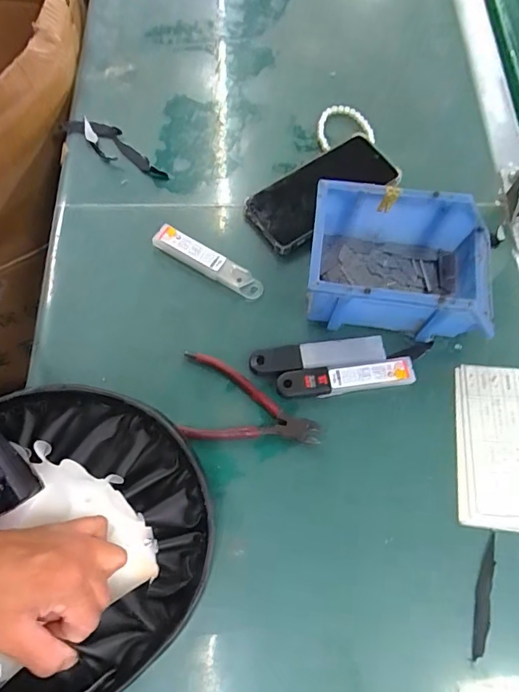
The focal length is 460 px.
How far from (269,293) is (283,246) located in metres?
0.054

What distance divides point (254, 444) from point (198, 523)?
0.329 ft

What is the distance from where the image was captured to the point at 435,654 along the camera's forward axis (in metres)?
0.352

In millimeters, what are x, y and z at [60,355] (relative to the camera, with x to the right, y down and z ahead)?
(-196, 10, 445)

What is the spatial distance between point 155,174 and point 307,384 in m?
0.298

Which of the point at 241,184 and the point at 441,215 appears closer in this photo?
the point at 441,215

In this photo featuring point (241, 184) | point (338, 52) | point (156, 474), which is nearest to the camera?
point (156, 474)

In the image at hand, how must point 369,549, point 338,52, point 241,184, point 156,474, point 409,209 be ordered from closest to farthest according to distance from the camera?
point 156,474, point 369,549, point 409,209, point 241,184, point 338,52

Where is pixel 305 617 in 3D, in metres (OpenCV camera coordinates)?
(0.038, 0.223, 0.362)

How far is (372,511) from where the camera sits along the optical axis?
0.403 m

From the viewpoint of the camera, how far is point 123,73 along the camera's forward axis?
0.579m

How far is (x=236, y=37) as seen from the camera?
2.040 feet

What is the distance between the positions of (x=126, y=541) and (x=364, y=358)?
0.869 ft

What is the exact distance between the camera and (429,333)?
453mm

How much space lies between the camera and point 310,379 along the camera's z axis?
0.434m

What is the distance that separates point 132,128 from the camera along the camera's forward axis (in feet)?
1.817

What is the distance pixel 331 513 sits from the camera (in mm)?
402

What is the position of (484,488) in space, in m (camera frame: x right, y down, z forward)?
(0.201, 0.129, 0.410)

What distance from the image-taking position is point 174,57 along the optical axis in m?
0.612

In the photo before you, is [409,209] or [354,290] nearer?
[354,290]

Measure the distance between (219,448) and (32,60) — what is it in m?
0.496

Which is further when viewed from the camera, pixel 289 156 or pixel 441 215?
pixel 289 156

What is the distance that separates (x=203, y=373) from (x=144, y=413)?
0.085 m
